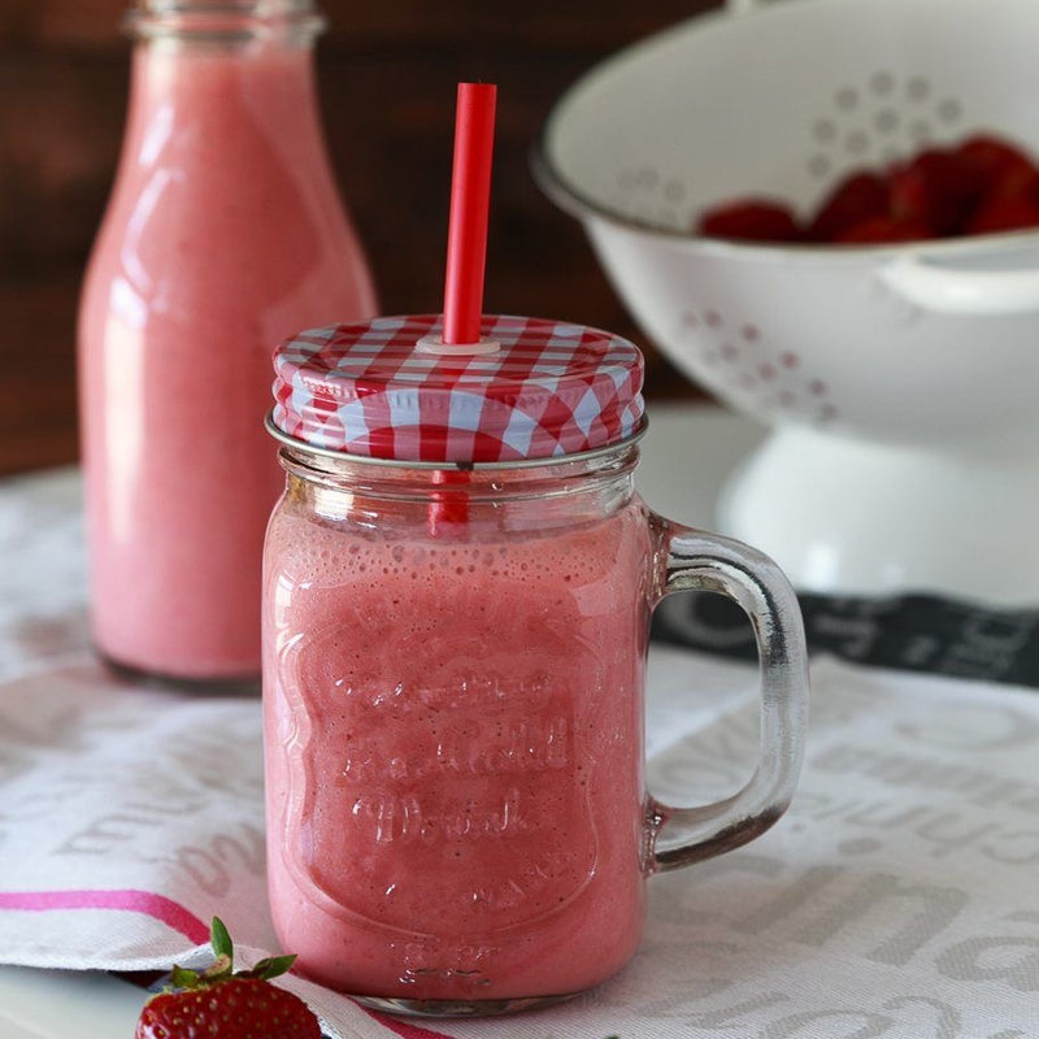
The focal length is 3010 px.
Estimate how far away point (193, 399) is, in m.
0.74
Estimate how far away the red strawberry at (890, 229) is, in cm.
83.4
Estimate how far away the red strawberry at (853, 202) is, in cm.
87.5
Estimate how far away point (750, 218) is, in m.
0.87
